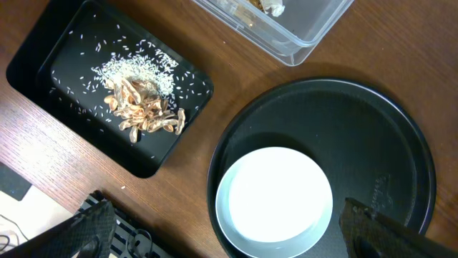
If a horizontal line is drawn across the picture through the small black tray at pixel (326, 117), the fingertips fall below it.
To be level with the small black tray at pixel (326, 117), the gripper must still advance 11 inches.
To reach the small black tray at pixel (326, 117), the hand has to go right.
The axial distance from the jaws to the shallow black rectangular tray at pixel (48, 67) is 12 inches.
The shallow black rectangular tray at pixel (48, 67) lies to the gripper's left.
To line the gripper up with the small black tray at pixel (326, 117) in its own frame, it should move 6 inches right and 3 inches down.
